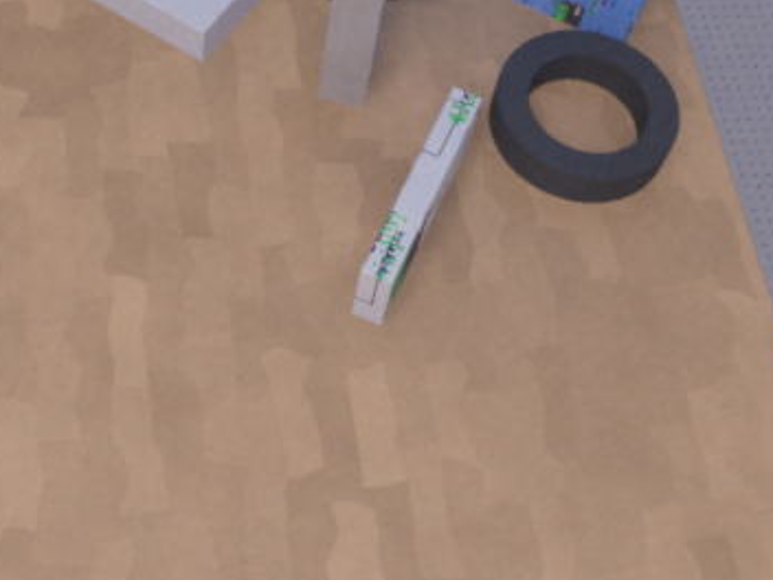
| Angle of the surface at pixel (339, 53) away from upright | 0 degrees |
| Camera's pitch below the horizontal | 58 degrees |
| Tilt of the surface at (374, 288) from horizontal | 89 degrees |
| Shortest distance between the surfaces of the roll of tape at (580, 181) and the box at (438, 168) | 0.7 inches |
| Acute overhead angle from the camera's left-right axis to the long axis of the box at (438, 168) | 68 degrees |
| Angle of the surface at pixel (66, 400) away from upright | 90 degrees |
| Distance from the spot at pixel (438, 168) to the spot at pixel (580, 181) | 3.8 inches |
